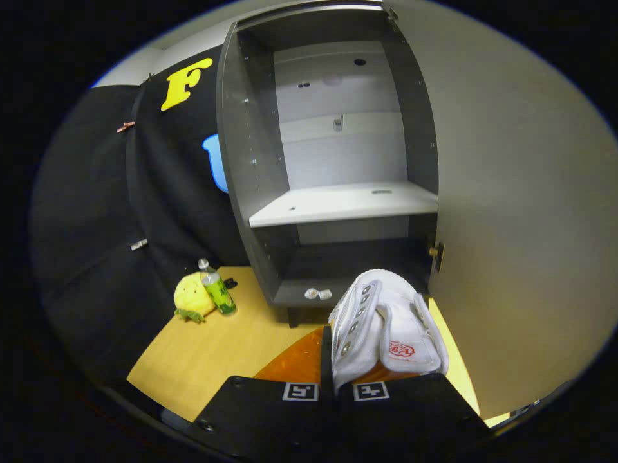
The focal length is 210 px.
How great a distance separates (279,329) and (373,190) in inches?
17.98

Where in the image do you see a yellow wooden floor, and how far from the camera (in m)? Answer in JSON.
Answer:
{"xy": [222, 353], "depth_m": 0.416}

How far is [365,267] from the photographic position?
0.488 meters

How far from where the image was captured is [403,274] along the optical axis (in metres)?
0.430

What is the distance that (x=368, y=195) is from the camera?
0.385m

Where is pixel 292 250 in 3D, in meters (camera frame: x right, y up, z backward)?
(-0.047, -0.061, -0.597)

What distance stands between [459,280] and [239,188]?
387mm

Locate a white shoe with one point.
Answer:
(385,325)

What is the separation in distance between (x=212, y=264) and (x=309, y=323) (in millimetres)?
596

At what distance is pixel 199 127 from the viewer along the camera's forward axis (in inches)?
26.17

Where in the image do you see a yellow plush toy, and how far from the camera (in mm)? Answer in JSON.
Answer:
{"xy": [194, 297], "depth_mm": 538}

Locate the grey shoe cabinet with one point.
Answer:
[332,187]

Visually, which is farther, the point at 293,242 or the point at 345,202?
the point at 293,242

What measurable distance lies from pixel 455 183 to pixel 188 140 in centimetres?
90.5

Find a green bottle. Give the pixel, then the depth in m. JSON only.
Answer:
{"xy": [218, 289], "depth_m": 0.521}

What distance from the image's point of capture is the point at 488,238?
0.170 metres

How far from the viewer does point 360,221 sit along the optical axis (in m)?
0.625

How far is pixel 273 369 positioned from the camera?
0.083 metres

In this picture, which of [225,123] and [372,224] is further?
[372,224]

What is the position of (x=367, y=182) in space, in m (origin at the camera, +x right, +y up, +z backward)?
(0.159, 0.160, -0.560)

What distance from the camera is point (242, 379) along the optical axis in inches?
2.55
